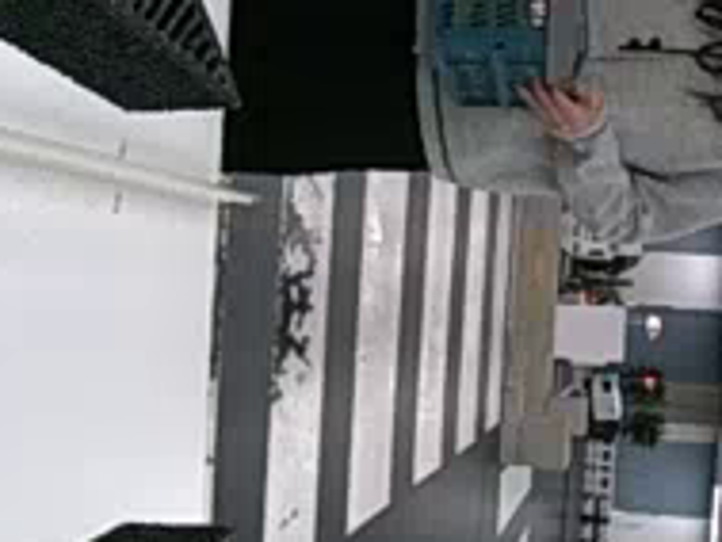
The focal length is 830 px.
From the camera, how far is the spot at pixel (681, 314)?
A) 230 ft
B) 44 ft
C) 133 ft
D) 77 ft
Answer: B)
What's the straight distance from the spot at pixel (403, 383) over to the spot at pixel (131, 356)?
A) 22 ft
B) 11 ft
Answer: B)
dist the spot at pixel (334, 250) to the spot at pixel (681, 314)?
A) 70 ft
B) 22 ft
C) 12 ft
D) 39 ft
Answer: D)
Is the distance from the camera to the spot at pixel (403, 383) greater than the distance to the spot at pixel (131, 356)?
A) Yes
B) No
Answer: A)
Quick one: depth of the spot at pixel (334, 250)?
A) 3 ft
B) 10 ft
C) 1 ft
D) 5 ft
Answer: B)
